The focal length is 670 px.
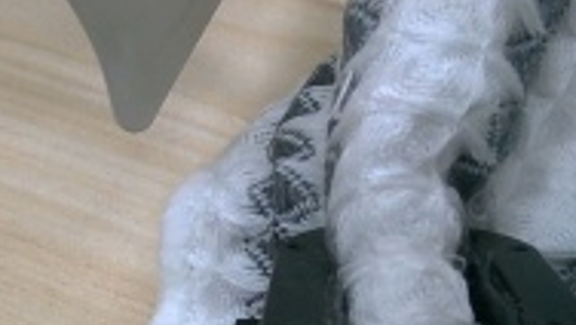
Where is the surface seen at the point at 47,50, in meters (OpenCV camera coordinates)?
(-0.056, -0.026, 0.165)

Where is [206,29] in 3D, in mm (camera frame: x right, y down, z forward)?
(-19, -31, 164)

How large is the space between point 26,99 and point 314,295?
10.4 centimetres

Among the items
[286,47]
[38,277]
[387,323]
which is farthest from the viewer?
[286,47]

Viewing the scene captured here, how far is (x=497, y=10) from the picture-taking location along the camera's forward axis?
0.090 m

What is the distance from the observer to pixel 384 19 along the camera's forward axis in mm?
92

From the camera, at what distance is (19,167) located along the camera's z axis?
5.68 inches

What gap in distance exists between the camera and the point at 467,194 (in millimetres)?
91

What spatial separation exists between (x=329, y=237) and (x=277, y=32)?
83 mm

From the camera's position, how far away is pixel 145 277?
0.399ft

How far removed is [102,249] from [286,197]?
4.9 centimetres

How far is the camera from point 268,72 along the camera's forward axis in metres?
0.154

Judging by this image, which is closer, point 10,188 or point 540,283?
point 540,283

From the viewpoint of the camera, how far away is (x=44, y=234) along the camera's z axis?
0.438 ft

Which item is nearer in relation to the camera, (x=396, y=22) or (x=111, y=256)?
(x=396, y=22)

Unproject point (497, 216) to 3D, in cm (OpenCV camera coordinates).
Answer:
(3.0, 0.8, 9.3)

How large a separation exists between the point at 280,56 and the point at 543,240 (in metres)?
0.083

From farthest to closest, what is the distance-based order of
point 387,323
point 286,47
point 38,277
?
point 286,47, point 38,277, point 387,323

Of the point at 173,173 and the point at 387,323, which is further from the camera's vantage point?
the point at 173,173

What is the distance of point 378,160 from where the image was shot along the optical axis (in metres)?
0.086

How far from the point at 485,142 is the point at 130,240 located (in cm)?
7.2

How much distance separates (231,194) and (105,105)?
0.061 meters

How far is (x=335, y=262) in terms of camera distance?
8.6 centimetres
